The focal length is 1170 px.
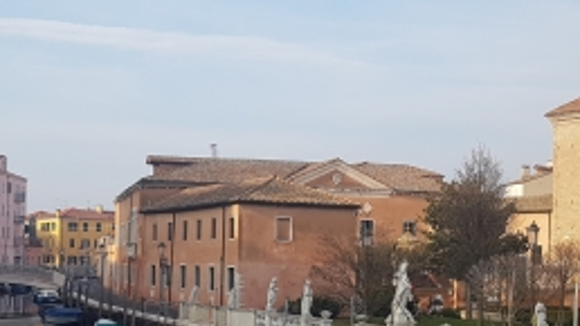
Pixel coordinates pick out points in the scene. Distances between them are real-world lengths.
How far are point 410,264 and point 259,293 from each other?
694 cm

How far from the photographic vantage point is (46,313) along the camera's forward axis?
59155 millimetres

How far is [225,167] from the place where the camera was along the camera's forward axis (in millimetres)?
70546

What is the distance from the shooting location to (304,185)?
59.2 m

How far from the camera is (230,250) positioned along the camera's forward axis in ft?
166

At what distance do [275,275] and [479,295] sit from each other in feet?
41.8

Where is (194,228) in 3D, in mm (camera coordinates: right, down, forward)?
(-4581, 3132, 56101)

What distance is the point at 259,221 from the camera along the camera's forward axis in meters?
50.0

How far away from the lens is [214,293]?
52297mm

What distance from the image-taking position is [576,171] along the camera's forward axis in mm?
43436

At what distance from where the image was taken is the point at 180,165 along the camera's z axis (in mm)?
71911

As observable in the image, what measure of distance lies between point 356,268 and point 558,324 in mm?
9814

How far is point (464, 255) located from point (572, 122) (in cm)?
631

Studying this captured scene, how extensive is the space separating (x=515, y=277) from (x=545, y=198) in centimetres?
1294

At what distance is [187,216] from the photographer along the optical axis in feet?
187

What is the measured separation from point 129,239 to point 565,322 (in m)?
37.8

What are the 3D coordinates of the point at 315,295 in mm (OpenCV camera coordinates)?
(1067, 5463, 48034)

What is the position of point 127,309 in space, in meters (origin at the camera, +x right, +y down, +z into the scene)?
(-7.81, 7.00, 55.76)
